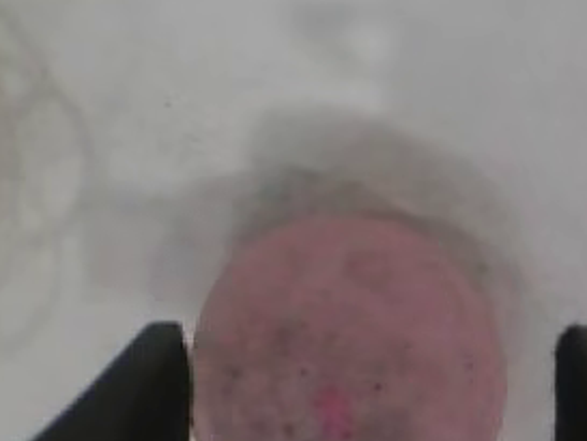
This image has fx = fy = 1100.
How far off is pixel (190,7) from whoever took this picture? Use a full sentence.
Pixel (190,7) is at a depth of 22.5 centimeters.
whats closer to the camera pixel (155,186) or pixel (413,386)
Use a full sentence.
The nearer to the camera, of pixel (155,186) and pixel (413,386), is pixel (413,386).
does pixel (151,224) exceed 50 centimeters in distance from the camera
no
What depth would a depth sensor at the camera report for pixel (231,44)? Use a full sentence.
The depth of pixel (231,44) is 22.4 centimeters.
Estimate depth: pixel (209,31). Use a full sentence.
From the lens, pixel (209,31) is about 22.5 centimeters away.
